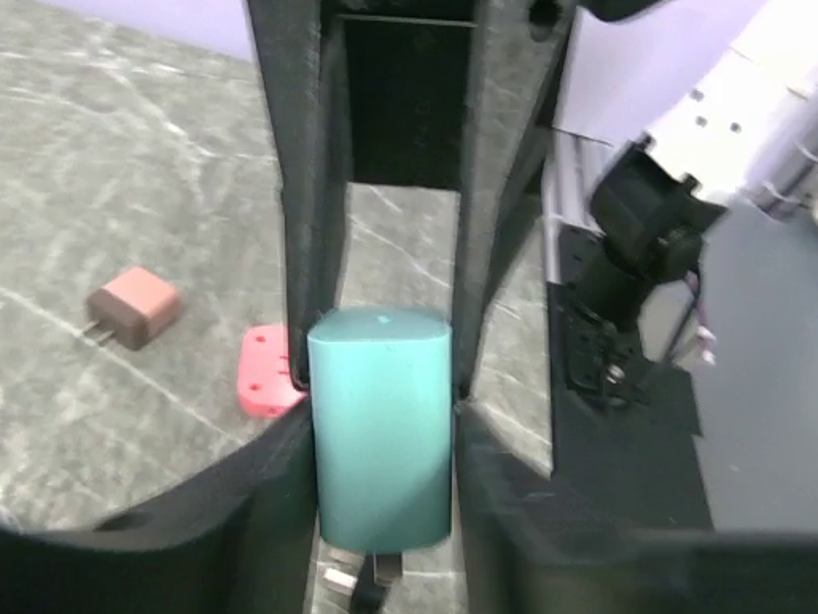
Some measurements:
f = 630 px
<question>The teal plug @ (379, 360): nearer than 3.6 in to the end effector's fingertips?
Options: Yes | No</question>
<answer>Yes</answer>
